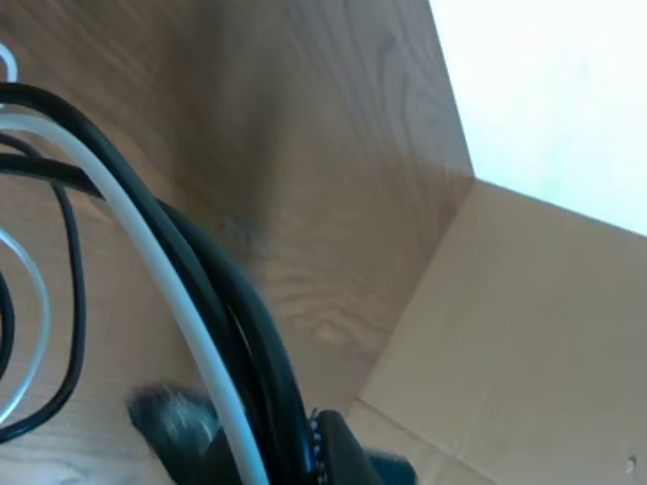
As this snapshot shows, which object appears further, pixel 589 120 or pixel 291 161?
pixel 589 120

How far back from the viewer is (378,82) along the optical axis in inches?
22.38

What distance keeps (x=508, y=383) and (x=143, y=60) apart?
28.19 inches

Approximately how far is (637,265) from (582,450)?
0.898 ft

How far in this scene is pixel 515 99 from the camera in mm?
680

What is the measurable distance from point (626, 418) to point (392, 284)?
357mm

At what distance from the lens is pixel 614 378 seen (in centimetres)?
81.1

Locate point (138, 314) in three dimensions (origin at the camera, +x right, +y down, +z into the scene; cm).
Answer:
(-13.6, 5.3, 41.1)

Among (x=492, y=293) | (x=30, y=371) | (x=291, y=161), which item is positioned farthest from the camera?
(x=492, y=293)

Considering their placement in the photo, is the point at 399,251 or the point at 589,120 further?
the point at 399,251

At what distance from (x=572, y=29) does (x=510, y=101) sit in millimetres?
167

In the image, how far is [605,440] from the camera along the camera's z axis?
2.594ft

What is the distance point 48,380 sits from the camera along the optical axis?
363mm

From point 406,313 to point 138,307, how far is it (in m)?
0.594

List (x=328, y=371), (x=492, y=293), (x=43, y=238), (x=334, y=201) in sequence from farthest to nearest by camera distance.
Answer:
(x=492, y=293), (x=328, y=371), (x=334, y=201), (x=43, y=238)

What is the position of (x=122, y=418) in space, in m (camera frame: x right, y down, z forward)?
(-0.159, 0.140, 0.444)

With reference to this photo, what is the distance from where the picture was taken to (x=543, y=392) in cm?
83.3

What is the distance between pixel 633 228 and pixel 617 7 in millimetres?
457

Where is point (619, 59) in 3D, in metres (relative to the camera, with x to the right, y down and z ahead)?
(0.267, -0.166, 0.533)

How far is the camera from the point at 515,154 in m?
0.812

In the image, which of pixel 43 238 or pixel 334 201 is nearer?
pixel 43 238

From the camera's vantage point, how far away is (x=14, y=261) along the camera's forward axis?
308 mm

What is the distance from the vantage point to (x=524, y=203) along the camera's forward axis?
93.1 centimetres
